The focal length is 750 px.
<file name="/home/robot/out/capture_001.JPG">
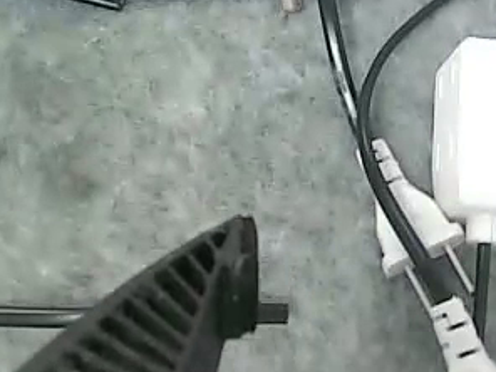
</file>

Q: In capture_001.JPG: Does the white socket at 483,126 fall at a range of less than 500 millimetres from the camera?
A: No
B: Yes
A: B
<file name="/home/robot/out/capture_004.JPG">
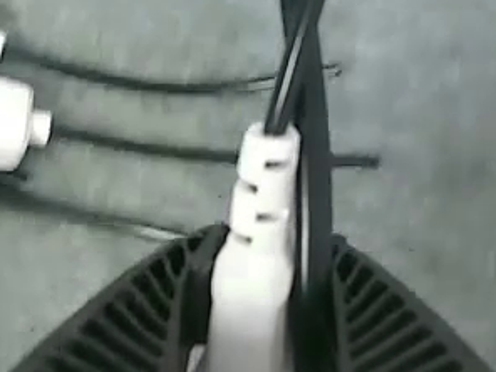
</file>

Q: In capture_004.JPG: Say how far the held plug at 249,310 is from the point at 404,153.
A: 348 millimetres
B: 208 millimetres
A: B
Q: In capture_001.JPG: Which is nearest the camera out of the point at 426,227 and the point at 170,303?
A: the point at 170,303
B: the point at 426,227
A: A
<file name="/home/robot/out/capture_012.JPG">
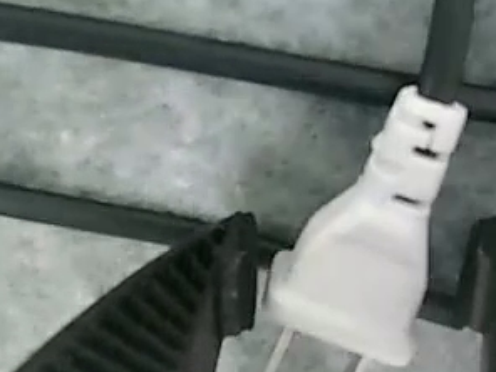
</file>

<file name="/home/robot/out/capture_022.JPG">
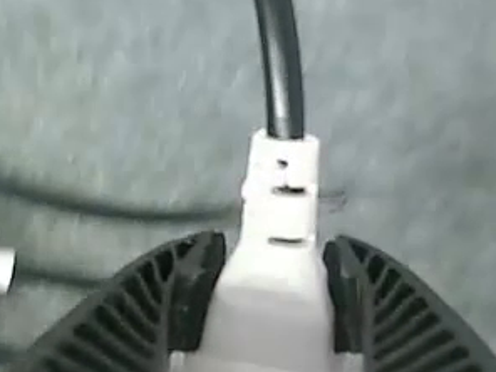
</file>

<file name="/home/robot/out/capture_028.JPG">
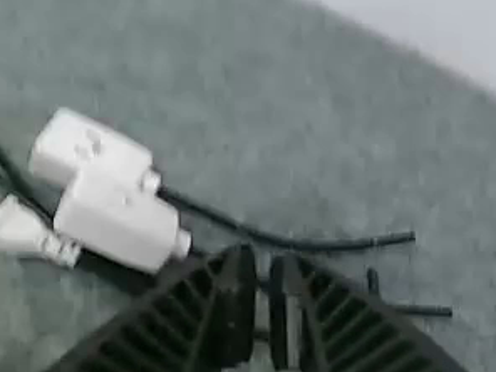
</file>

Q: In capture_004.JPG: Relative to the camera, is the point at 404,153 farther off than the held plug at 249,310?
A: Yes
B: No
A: A
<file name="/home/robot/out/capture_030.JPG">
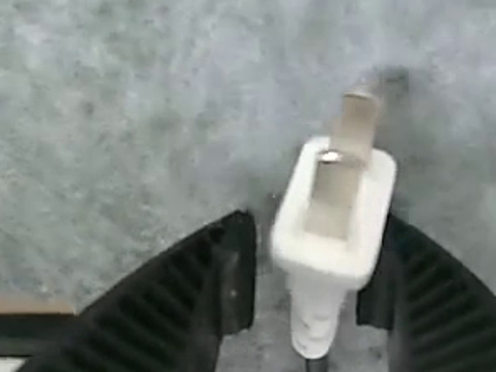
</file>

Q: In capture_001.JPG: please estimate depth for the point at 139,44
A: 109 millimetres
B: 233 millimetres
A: B
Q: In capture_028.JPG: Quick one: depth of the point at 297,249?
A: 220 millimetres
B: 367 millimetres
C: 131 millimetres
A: B
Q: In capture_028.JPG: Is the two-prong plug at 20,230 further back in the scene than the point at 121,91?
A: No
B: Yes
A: A
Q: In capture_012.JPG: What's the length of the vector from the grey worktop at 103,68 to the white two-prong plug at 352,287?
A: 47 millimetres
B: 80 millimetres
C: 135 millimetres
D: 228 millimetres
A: A
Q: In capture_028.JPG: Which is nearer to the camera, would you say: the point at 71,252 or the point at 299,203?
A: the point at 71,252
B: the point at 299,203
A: A
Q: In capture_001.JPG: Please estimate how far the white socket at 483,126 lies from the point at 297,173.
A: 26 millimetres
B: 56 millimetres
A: B
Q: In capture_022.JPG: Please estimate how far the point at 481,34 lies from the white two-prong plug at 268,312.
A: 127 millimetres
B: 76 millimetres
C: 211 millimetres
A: C
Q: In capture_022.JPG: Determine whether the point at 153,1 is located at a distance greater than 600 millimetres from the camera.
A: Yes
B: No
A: B
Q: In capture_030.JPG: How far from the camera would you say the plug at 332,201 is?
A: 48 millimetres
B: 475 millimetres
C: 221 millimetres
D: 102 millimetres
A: D
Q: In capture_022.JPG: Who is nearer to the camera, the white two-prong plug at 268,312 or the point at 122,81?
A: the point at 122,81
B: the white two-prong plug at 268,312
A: B
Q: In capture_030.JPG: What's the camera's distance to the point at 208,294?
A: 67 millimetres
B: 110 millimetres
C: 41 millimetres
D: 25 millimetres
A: B
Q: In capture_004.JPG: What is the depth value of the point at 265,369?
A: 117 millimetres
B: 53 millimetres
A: A
